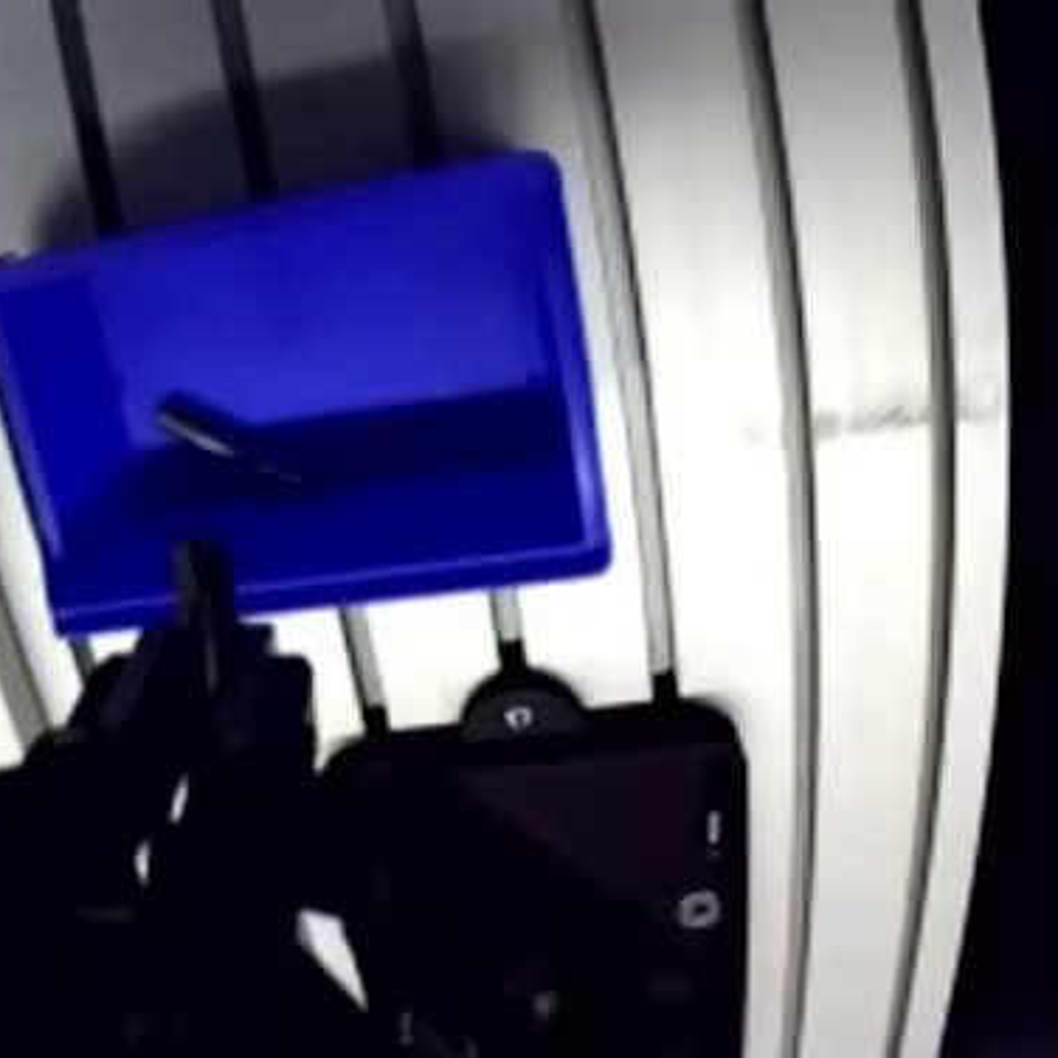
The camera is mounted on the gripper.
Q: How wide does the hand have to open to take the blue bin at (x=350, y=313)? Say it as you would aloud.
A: one hundred one millimetres
